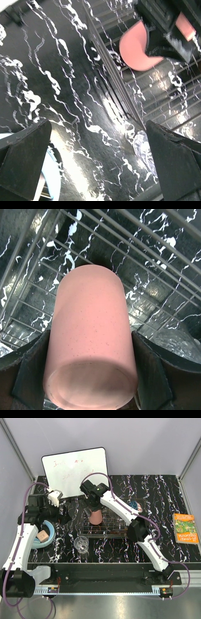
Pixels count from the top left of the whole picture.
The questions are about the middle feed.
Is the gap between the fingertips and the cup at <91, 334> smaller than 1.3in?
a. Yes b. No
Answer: b
